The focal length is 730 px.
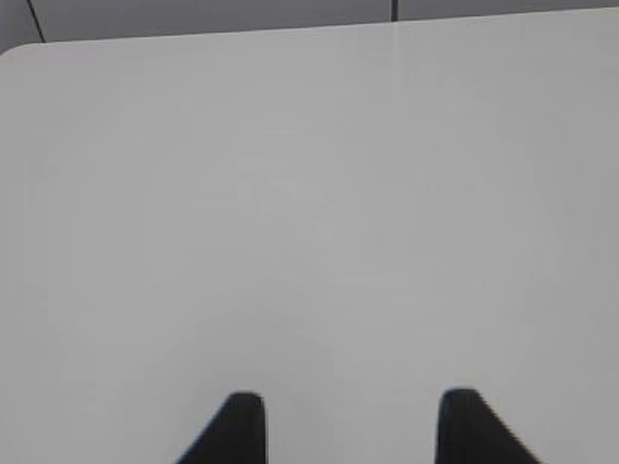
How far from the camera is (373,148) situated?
0.573m

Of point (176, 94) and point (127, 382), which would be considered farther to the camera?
point (176, 94)

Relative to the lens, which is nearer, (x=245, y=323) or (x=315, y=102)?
(x=245, y=323)

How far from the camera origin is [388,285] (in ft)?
1.539

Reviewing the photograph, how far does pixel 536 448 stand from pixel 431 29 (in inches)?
17.59

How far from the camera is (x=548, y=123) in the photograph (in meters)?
0.587

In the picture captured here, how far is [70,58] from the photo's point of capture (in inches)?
27.10

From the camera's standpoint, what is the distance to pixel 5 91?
652 millimetres

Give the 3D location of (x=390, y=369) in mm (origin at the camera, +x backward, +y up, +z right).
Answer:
(-422, -79, 46)

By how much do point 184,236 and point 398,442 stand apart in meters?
0.211

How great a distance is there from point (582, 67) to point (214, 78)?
327 millimetres

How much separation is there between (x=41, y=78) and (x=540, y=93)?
1.437 ft

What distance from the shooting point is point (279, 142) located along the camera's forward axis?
0.584m

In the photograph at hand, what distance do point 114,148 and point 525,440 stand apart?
1.241ft

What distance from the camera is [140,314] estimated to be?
1.511 ft

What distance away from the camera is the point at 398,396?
0.408 meters

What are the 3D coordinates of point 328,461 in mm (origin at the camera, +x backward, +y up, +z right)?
(-381, -119, 10)

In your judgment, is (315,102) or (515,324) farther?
(315,102)

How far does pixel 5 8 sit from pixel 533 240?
553 mm

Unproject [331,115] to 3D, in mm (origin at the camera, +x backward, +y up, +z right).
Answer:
(-608, 97, 19)

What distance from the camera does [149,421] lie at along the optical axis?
0.405 meters
